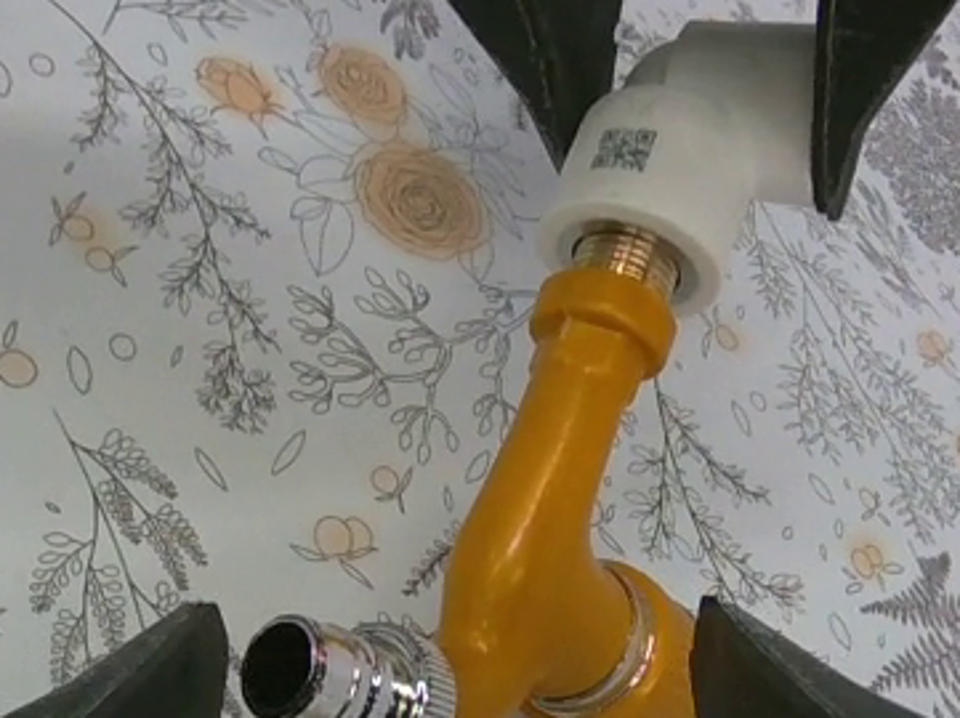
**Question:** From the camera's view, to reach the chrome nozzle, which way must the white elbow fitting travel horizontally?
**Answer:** left

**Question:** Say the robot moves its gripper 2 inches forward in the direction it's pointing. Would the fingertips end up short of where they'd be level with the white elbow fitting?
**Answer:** yes

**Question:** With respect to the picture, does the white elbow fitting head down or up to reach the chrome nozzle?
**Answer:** down

